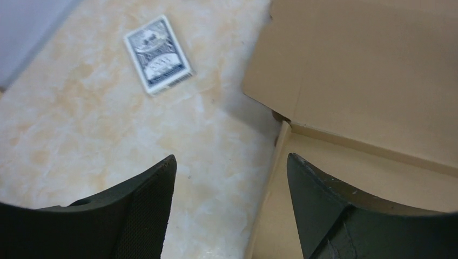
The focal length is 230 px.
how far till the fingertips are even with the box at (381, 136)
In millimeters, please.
54 millimeters.
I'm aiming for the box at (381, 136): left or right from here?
Right.
